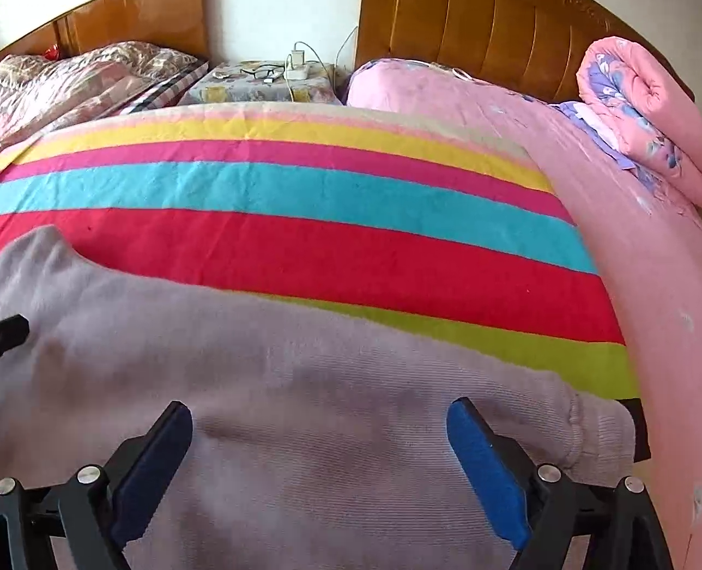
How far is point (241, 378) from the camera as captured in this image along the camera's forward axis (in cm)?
13.0

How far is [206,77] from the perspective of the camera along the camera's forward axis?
3.295 ft

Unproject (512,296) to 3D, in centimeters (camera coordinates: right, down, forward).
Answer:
(10.5, 0.5, 20.1)

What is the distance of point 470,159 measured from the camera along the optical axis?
0.305 m

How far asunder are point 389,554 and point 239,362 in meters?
0.099

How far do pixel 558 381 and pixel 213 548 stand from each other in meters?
0.161

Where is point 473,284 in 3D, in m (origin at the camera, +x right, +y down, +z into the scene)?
(0.077, -0.001, 0.201)

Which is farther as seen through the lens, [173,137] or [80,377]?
[173,137]

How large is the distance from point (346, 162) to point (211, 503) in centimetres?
25.5

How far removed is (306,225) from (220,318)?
9.2 cm

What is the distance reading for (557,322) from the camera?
0.193 metres

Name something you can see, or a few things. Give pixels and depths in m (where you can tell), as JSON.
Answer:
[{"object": "ribbed waistband", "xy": [597, 428], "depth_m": 0.115}, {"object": "pants", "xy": [319, 390], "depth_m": 0.128}, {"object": "pink bed", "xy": [673, 292]}]

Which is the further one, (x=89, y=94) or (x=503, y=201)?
(x=89, y=94)

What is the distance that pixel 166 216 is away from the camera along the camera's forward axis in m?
0.208

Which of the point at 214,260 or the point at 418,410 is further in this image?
the point at 214,260

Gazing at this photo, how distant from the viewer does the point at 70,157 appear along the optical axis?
26.1 centimetres

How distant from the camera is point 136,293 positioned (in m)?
0.150

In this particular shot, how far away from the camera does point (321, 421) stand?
121 mm
